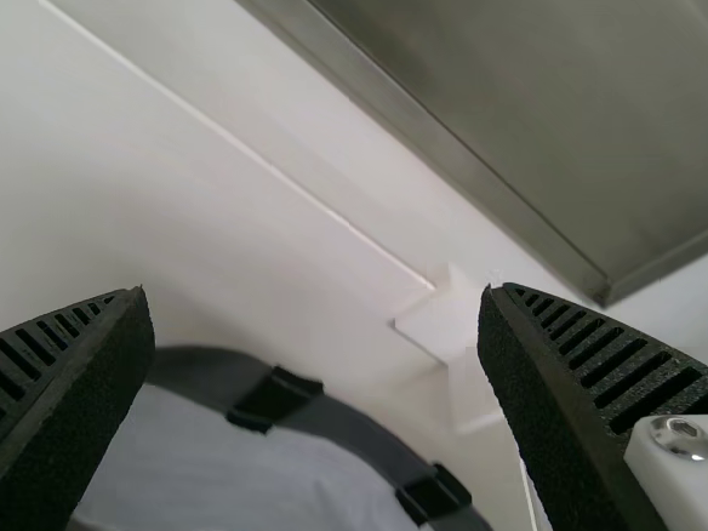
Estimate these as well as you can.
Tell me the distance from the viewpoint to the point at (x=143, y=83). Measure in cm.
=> 27.8
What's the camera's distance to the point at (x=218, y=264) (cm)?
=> 37.0
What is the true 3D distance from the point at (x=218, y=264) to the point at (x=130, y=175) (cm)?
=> 9.1
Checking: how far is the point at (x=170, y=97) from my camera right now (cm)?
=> 28.3
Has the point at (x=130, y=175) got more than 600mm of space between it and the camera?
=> no
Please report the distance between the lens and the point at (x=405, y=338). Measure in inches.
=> 15.6
